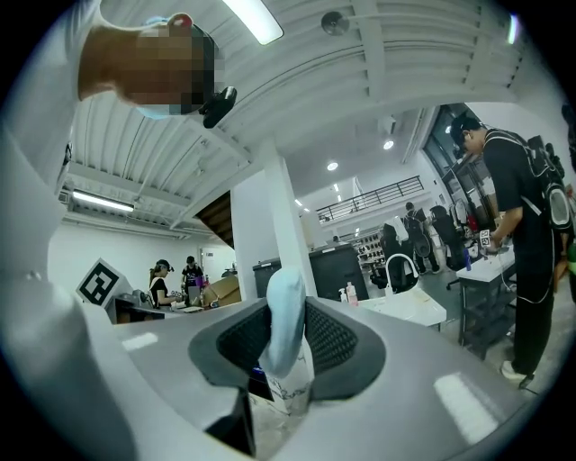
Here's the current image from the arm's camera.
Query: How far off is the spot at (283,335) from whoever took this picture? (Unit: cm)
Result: 8
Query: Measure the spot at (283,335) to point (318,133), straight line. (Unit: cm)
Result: 187
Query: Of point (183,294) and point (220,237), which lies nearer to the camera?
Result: point (183,294)
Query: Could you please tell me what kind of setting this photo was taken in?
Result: A large indoor workspace
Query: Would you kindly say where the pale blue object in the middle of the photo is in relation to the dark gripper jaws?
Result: The pale blue object is between the two dark gripper jaws.
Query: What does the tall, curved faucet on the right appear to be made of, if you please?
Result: Metal, or white-coated metal
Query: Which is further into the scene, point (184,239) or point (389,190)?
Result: point (389,190)
